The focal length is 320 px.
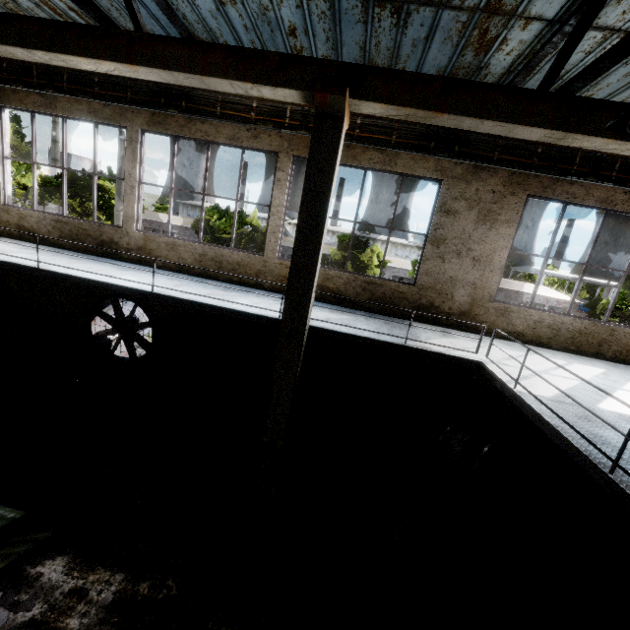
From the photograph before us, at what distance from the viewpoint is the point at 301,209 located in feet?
16.9

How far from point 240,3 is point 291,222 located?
45.9 m

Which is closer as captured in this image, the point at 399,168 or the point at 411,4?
the point at 411,4

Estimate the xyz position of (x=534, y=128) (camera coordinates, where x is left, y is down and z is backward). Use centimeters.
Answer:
(-319, -272, -459)

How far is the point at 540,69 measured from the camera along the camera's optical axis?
5.96 metres

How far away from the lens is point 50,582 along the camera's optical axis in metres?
4.76

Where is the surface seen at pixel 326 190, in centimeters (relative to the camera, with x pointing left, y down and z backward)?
(-18, -200, -506)

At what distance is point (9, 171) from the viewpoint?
9117 millimetres

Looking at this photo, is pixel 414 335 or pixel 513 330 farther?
pixel 513 330

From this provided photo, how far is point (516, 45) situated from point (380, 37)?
7.81ft

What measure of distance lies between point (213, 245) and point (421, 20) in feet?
21.2

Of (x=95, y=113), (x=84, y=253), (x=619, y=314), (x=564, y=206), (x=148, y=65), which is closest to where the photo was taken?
(x=148, y=65)

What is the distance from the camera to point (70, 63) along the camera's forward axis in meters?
5.41

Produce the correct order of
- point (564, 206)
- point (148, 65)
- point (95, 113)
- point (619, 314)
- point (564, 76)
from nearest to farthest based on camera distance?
point (148, 65), point (564, 76), point (564, 206), point (95, 113), point (619, 314)

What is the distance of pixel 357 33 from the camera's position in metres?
5.95

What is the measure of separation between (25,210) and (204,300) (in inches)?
280

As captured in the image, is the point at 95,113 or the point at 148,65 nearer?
the point at 148,65

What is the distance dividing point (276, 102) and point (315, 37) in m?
1.67

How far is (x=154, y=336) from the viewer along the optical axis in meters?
9.28

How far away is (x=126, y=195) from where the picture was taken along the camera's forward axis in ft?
28.2

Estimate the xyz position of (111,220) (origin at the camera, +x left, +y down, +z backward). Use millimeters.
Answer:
(16324, -7629, -25297)

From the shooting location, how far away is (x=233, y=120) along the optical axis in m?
7.80

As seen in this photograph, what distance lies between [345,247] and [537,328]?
17370 mm
